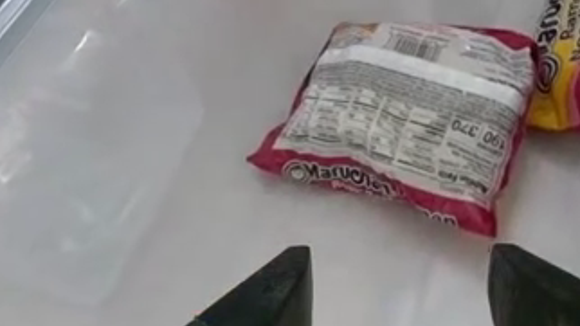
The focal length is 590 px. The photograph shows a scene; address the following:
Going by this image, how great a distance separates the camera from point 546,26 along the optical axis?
0.306 m

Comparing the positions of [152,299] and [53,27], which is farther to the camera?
[152,299]

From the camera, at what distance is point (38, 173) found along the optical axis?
0.382 metres

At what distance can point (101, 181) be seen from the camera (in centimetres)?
36.4

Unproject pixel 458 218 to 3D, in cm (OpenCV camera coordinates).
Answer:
(7.7, 2.5, 25.9)

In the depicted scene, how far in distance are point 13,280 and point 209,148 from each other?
13.0cm

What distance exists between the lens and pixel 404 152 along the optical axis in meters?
0.272

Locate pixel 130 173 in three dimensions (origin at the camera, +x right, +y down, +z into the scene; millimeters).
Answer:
(-95, 7, 362)

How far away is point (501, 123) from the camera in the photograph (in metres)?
0.266

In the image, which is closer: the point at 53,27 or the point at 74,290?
the point at 53,27

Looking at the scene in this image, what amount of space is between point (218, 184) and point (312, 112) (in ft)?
0.248

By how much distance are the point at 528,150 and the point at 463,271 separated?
7.8cm

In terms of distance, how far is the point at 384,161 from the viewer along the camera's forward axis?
0.273 metres

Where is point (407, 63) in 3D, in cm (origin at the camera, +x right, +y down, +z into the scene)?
(5.8, -4.9, 28.4)

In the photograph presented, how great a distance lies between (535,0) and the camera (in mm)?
359

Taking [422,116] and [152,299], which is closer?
[422,116]

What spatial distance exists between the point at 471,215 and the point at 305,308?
0.178m

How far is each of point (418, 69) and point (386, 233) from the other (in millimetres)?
83

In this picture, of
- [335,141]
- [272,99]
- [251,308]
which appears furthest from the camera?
[272,99]

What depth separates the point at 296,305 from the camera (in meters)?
0.087

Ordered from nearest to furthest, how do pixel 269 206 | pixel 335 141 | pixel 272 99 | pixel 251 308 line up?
pixel 251 308
pixel 335 141
pixel 269 206
pixel 272 99

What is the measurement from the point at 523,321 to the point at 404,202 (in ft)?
0.700

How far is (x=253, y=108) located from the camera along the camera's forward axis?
1.204 ft
